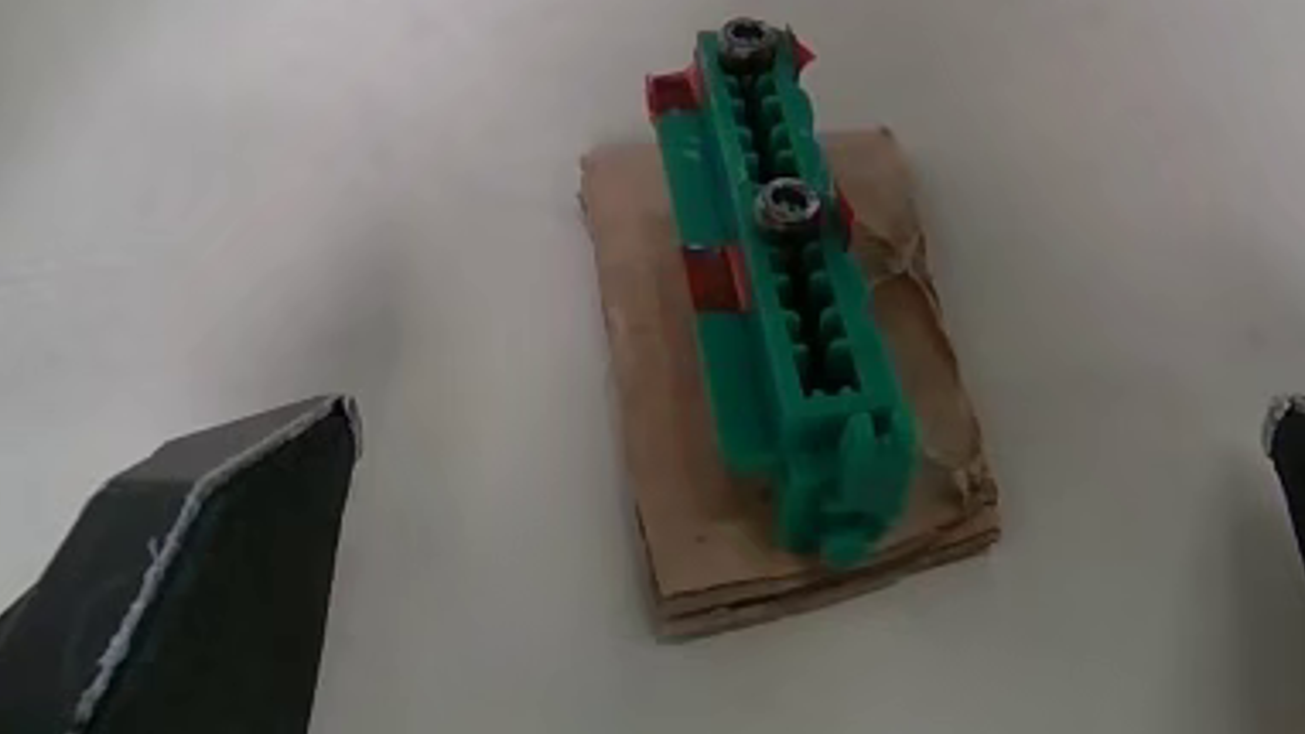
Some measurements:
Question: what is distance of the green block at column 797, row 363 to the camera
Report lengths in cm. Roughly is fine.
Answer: Estimated at 10 cm.

